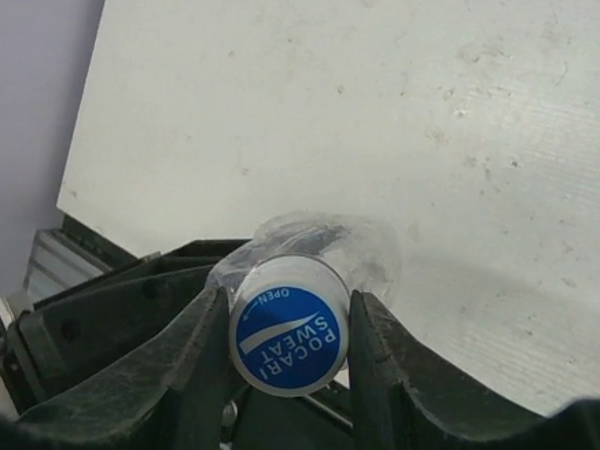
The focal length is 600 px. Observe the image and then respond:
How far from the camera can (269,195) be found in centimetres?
56.6

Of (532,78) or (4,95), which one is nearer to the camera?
(532,78)

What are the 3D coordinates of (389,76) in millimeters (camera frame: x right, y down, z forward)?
(74, -124, 496)

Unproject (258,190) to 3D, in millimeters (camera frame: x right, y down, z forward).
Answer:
(-39, -34, 573)

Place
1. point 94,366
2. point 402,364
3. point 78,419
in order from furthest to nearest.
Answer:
point 94,366 > point 402,364 > point 78,419

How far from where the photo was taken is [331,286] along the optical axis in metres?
0.144

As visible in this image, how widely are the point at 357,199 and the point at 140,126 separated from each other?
0.965 ft

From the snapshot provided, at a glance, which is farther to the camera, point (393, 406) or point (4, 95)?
point (4, 95)

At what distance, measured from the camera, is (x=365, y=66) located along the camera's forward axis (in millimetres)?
509

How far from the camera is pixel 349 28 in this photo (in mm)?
519

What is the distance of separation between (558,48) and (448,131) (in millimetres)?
96

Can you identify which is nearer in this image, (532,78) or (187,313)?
(187,313)

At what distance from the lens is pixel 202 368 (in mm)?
103

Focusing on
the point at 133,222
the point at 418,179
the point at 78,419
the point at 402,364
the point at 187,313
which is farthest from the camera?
the point at 133,222

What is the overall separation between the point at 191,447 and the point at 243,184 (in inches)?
19.59

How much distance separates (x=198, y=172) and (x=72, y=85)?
254 mm

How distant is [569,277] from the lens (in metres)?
0.414

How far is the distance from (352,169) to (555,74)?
0.578 feet

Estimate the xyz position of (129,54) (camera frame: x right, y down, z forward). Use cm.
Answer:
(-19.7, -19.8, 68.7)

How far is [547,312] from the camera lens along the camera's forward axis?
1.384 ft

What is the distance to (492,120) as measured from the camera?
0.446 meters

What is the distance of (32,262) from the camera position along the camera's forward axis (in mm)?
789
